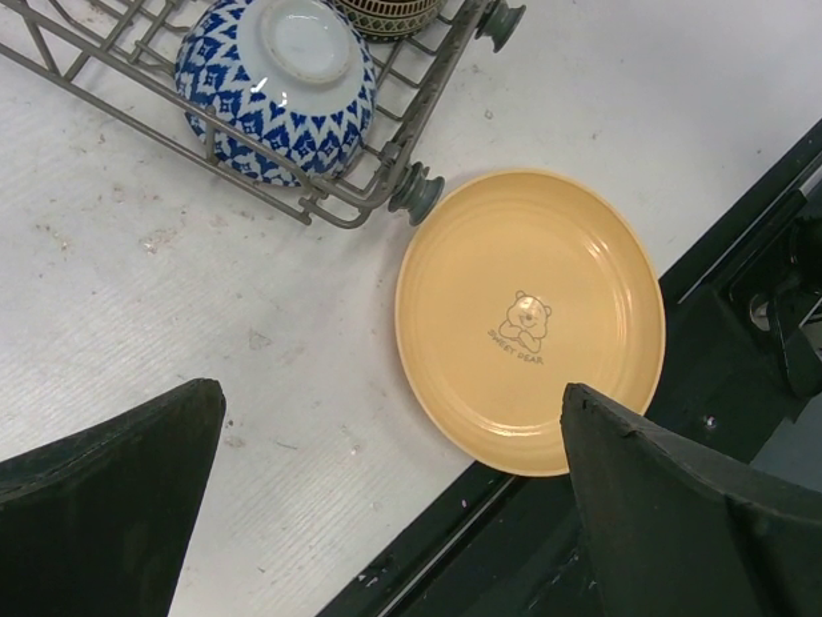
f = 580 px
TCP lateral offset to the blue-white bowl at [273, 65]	left by 0.07 m
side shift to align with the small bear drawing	right by 0.08 m
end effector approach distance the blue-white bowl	0.20 m
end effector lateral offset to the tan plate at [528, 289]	right by 0.08 m
